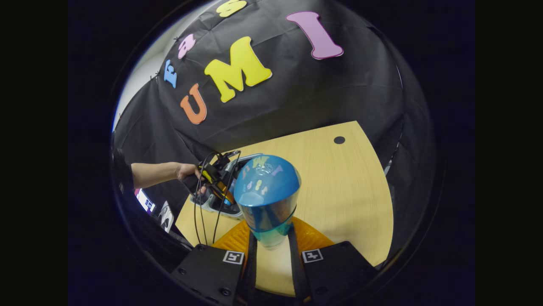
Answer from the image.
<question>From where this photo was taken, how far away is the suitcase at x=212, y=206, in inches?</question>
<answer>21.7</answer>
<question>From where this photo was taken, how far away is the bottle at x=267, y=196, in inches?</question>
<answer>2.7</answer>
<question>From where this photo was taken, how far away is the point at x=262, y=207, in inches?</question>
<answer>2.6</answer>
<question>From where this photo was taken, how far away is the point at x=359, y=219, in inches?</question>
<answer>12.2</answer>
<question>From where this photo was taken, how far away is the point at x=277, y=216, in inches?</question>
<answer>3.0</answer>
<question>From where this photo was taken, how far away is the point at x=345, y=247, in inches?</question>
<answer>2.7</answer>
